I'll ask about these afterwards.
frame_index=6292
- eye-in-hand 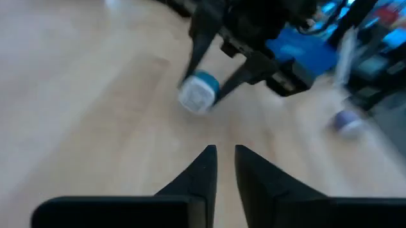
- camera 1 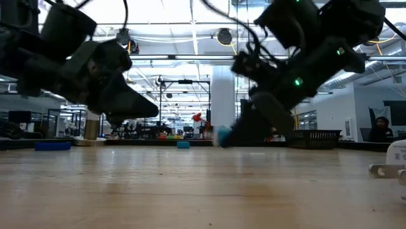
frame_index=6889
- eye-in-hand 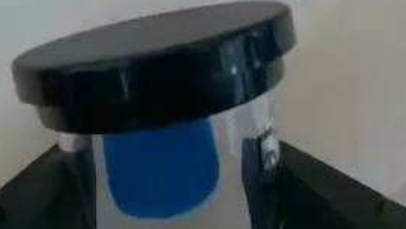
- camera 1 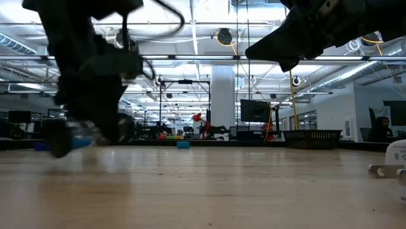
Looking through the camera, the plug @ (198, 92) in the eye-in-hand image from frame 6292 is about 0.188 m away.
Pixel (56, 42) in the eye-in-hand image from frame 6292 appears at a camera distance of 0.258 m.
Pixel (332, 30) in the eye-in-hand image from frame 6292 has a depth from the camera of 0.537 m.
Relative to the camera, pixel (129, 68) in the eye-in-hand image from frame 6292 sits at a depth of 0.265 m.
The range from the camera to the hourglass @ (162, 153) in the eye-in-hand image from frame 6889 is 0.080 m.
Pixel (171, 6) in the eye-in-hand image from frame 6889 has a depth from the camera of 0.127 m.
